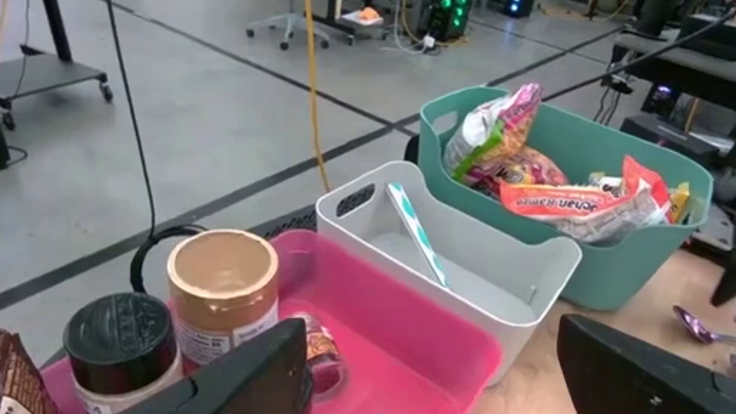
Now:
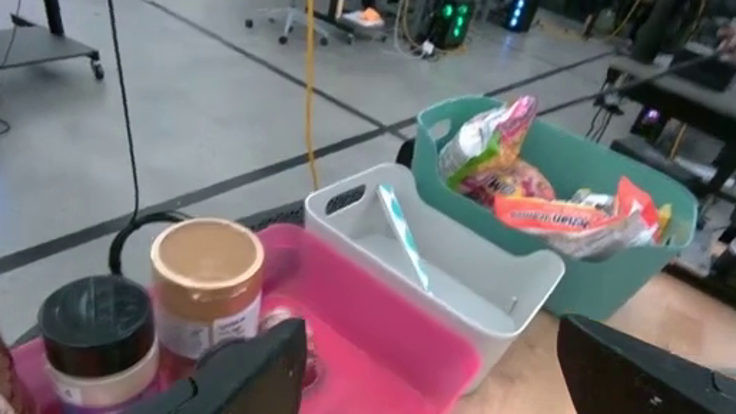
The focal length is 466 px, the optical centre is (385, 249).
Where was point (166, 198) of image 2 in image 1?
[181, 212]
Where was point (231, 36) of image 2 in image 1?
[233, 47]
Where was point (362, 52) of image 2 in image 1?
[364, 51]
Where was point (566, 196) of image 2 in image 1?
[577, 181]
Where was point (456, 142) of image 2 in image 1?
[459, 134]
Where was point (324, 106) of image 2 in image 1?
[329, 109]
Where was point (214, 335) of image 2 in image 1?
[234, 345]
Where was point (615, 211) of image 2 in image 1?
[622, 191]
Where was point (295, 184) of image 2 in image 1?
[306, 188]
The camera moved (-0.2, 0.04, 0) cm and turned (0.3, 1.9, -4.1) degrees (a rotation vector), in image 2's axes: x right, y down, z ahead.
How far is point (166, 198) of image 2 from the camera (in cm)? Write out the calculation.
Same point in image 1: (181, 212)
Lens distortion: small
Corrected for the turn = (181, 212) rotated by (-0.3, -1.9, 4.1) degrees = (166, 199)
Parallax in y = 199 - 198 = 1 px, too small to triangulate
Estimated depth ≈ 179.8 cm
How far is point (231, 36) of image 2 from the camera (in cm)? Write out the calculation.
Same point in image 1: (233, 47)
Lens distortion: small
Corrected for the turn = (233, 47) rotated by (-0.3, -1.9, 4.1) degrees = (231, 37)
Parallax in y = 37 - 36 = 1 px, too small to triangulate
Estimated depth ≈ 343.0 cm
